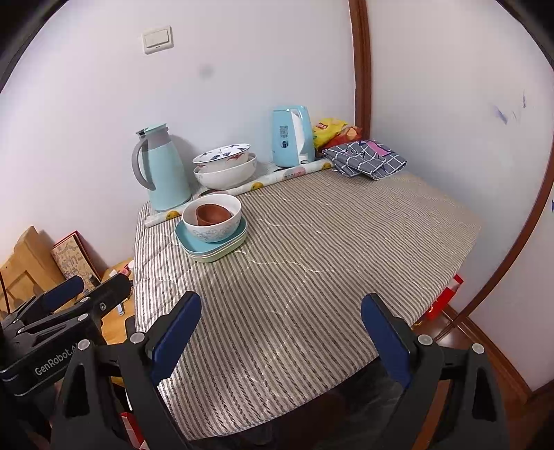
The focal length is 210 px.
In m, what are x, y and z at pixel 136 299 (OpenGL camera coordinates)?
(-0.282, -0.125, -0.330)

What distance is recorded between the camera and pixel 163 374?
0.064m

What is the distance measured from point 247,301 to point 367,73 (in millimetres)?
996

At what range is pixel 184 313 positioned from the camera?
0.091m

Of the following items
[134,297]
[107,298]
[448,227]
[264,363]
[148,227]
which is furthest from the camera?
[148,227]

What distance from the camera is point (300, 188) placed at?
1.932 ft

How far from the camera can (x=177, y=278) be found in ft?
1.221

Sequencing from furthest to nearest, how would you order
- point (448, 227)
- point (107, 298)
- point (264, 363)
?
point (448, 227)
point (264, 363)
point (107, 298)

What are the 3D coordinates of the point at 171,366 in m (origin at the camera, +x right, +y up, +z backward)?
(-0.048, -0.057, -0.071)

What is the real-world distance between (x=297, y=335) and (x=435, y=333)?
1044 millimetres

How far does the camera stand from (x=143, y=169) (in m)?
0.467

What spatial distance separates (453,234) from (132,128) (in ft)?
3.104

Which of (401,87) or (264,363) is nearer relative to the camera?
(264,363)

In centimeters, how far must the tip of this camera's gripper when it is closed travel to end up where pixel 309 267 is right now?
24.8

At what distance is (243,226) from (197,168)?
1.023ft

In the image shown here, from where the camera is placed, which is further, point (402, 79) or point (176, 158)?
point (402, 79)

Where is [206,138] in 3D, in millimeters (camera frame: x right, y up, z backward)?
(-246, 318, -617)

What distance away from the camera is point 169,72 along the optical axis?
429 millimetres

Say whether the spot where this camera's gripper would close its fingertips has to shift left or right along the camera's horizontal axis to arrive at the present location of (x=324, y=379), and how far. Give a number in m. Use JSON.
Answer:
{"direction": "right", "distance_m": 0.055}

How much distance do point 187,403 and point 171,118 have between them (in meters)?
0.702

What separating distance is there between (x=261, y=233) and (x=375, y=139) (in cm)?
77.9

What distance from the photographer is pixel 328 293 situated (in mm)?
331

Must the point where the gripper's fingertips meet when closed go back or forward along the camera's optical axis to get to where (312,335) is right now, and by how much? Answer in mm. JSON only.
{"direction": "forward", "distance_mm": 149}

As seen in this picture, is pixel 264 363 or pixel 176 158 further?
pixel 176 158

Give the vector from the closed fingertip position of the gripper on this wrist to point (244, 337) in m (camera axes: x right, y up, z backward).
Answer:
(-0.054, -0.112, -0.152)

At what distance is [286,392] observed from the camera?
0.218m

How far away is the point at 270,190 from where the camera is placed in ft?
1.927
